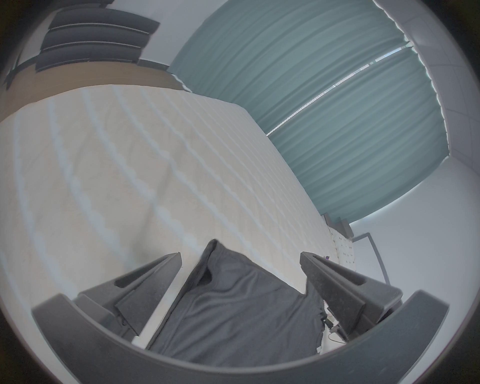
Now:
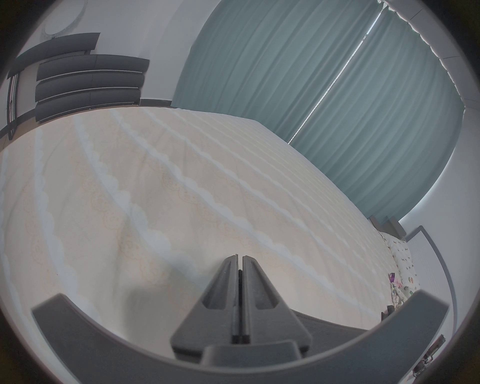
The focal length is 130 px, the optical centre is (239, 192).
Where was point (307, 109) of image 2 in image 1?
[293, 109]
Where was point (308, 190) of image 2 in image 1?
[266, 173]
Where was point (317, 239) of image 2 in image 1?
[260, 201]
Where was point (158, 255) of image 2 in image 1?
[182, 180]
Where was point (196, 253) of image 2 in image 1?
[197, 183]
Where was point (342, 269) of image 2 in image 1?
[274, 223]
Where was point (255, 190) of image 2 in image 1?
[229, 163]
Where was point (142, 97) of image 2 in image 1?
[141, 57]
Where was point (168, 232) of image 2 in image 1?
[186, 172]
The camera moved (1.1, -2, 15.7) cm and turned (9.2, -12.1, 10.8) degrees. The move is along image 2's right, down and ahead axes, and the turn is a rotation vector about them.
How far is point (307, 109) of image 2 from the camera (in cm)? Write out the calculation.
Match in image 1: (293, 109)
Lens distortion: too large to triangulate
Estimated depth ~ 102.1 cm
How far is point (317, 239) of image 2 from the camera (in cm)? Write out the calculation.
Match in image 1: (260, 201)
Lens distortion: too large to triangulate
Estimated depth ~ 21.4 cm
